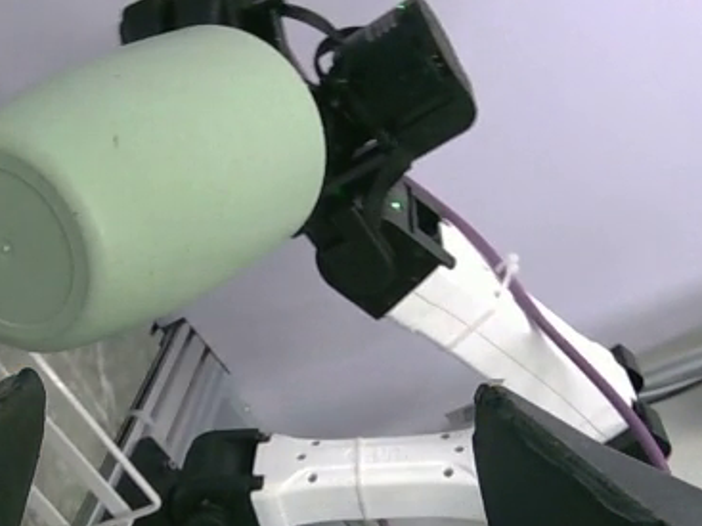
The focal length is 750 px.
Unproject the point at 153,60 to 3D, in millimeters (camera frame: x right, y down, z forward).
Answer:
(-51, -52, 193)

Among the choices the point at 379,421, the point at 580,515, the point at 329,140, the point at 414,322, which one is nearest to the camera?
the point at 580,515

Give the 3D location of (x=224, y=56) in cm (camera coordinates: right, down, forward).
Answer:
(-3.5, -5.8, 21.0)

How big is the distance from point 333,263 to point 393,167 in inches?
2.40

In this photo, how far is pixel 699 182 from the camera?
30.54 inches

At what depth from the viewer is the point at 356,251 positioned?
0.410m

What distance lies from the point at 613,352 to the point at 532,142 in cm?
28.5

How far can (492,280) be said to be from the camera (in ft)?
1.510

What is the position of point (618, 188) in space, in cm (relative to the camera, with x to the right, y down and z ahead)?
(26.7, -7.4, 78.1)

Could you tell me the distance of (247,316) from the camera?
0.864 metres

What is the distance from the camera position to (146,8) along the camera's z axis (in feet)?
1.076

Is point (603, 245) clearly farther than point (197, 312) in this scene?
No

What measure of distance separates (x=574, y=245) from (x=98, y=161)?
0.717 meters

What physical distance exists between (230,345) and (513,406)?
780mm

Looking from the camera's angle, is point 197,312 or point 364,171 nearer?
point 364,171

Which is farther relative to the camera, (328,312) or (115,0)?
(328,312)

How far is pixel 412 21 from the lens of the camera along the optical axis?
0.368 metres

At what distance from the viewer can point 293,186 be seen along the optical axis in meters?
0.216

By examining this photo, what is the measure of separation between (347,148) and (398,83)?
44 mm

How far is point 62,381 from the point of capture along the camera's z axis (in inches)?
25.19

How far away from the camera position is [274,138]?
0.207m

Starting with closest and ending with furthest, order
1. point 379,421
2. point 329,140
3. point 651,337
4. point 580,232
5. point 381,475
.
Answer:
1. point 329,140
2. point 381,475
3. point 580,232
4. point 651,337
5. point 379,421

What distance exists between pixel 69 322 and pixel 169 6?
0.675 ft
